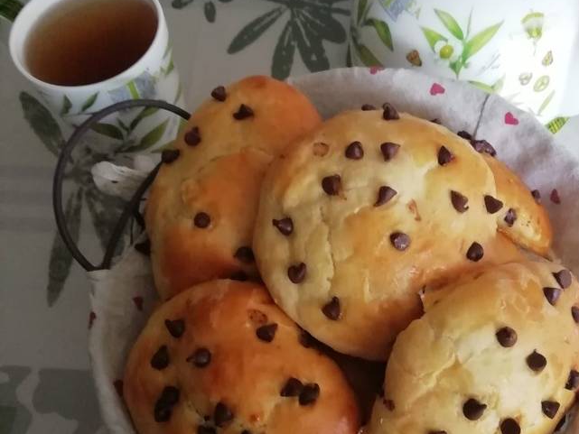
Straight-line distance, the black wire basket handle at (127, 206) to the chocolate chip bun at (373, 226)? 0.139m
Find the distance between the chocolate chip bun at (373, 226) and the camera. 0.487m
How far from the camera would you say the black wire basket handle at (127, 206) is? 0.554m
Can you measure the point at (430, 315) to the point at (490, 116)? 0.130m
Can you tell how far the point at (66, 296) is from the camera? 0.629m
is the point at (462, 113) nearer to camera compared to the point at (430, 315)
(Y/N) N
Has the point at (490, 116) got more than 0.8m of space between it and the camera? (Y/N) N
